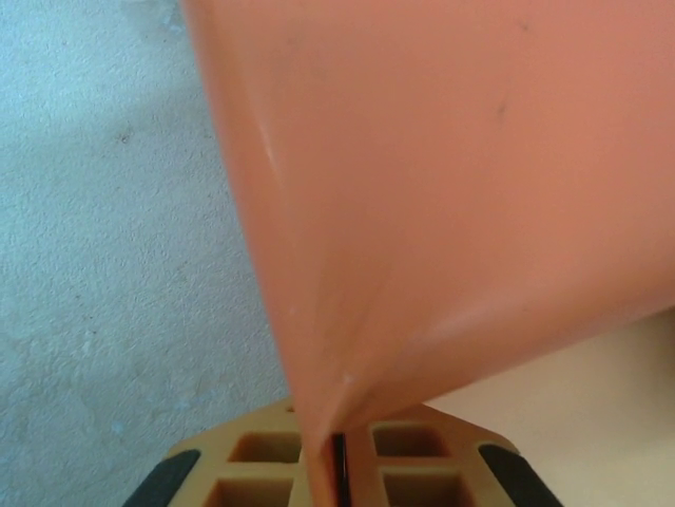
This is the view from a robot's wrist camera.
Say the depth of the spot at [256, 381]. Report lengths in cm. 10.4 centimeters, roughly.
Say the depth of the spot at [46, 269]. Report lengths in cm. 10.9 centimeters, roughly.
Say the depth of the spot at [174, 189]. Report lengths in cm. 11.9 centimeters, roughly.
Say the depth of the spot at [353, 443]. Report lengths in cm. 6.5 centimeters, roughly.
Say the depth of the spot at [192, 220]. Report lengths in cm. 11.6 centimeters, roughly.
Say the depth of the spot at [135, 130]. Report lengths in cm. 12.4 centimeters, roughly.
